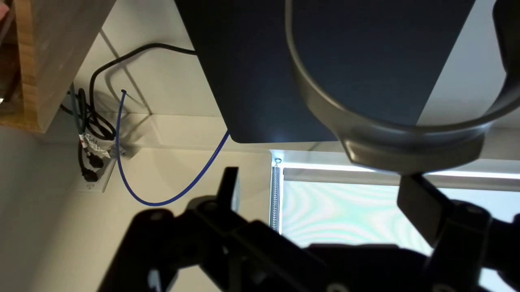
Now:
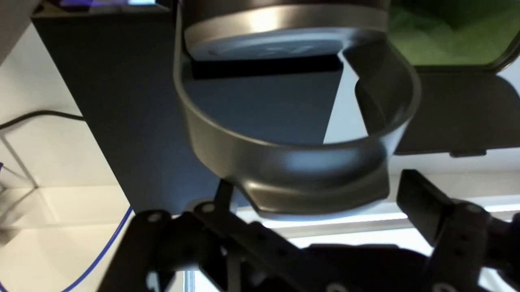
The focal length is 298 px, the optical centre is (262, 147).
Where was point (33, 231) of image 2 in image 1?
[150, 150]
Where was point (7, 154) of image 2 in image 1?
[129, 83]
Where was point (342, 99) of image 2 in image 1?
[464, 31]
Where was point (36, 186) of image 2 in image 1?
[151, 113]
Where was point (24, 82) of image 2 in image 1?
[140, 16]
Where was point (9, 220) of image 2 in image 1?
[133, 139]
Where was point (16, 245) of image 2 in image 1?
[137, 159]
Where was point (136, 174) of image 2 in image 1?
[234, 100]
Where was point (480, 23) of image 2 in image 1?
out of view
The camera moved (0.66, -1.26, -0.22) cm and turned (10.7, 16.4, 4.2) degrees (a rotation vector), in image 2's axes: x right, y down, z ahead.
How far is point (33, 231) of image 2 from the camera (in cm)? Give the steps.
Match in image 1: (150, 150)
Lens distortion: small
With the camera's turn undone = (150, 150) rotated by (-10.7, -16.4, -4.2) degrees = (36, 226)
Parallax in y = 226 − 231 = -5 px, too small to triangulate
Depth ≈ 66.4 cm
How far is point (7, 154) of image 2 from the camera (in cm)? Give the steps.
Match in image 1: (129, 83)
Lens distortion: small
With the camera's turn undone = (129, 83) rotated by (-10.7, -16.4, -4.2) degrees = (9, 148)
Parallax in y = 148 − 154 = -6 px, too small to triangulate
Depth ≈ 63.1 cm
